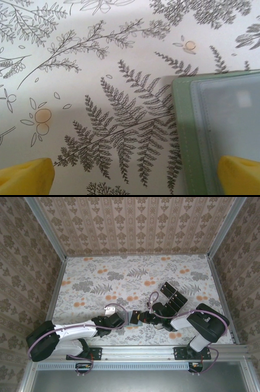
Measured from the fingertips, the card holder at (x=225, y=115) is 68 millimeters away.
